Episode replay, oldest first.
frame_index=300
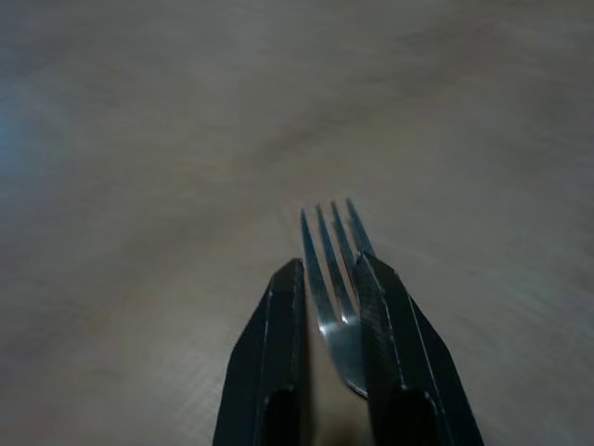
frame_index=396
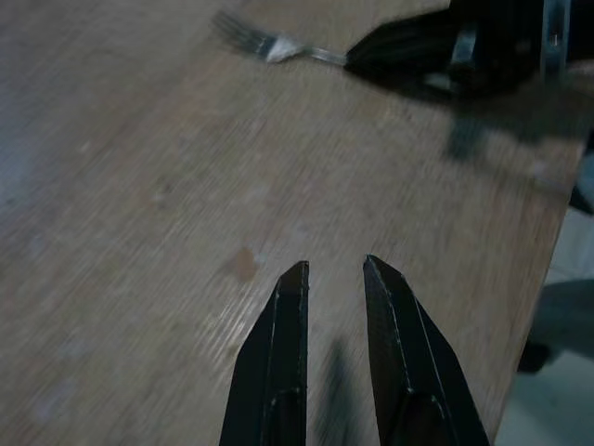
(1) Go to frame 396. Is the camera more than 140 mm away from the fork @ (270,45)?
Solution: Yes.
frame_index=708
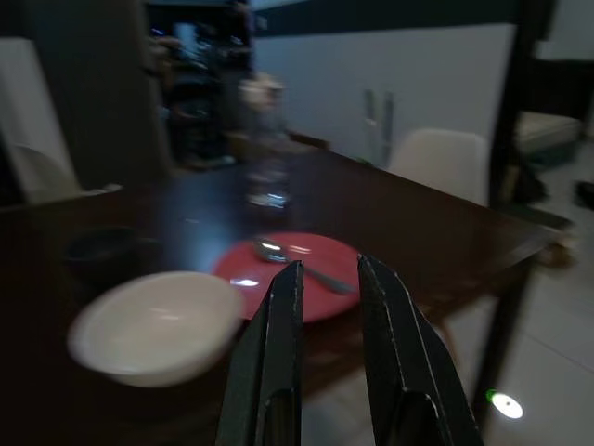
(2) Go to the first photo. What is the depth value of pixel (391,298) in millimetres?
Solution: 82 mm.
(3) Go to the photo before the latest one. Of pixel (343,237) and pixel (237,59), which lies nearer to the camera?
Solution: Pixel (343,237).
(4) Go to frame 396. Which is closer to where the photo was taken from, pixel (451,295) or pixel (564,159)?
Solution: Pixel (451,295).
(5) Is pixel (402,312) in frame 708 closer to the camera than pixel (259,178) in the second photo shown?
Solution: Yes.
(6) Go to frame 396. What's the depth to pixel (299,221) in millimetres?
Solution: 198 mm.
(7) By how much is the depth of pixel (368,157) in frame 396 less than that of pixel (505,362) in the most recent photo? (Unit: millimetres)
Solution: 502 mm.
